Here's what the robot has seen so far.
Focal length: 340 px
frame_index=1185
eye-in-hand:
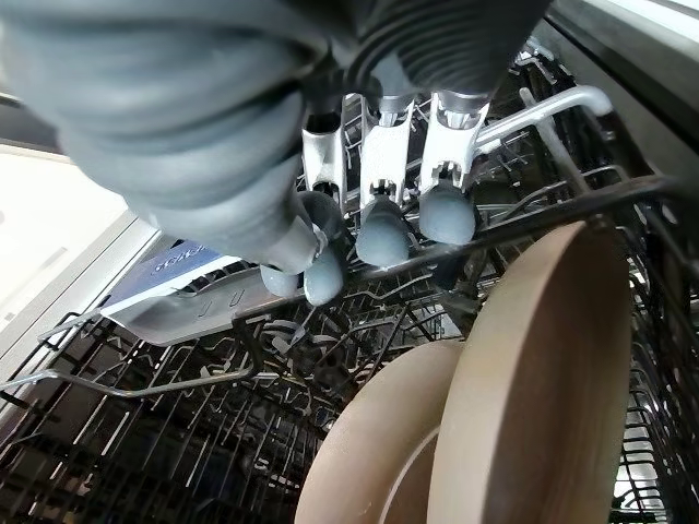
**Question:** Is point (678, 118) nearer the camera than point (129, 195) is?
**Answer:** No.

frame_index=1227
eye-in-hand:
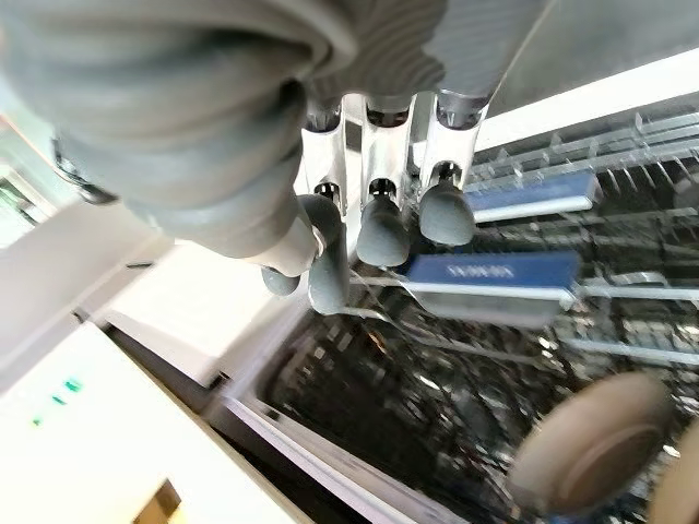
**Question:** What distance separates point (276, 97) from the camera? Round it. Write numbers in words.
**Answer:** Six centimetres.

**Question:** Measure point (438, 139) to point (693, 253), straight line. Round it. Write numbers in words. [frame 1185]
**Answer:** Eight centimetres.

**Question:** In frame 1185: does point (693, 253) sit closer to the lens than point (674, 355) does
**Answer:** Yes.

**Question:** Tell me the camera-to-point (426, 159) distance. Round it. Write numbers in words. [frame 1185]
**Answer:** Twelve centimetres.

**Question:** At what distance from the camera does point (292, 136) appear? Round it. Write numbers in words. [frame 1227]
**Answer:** Seven centimetres.

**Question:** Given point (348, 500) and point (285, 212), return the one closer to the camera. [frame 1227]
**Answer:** Point (285, 212).

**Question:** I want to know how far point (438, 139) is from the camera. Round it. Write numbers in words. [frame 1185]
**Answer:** Eleven centimetres.

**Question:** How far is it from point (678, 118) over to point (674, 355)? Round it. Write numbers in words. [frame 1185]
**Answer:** Twelve centimetres.

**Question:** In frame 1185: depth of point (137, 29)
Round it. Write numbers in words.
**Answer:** Four centimetres.

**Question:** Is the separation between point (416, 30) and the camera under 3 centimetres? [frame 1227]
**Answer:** No.

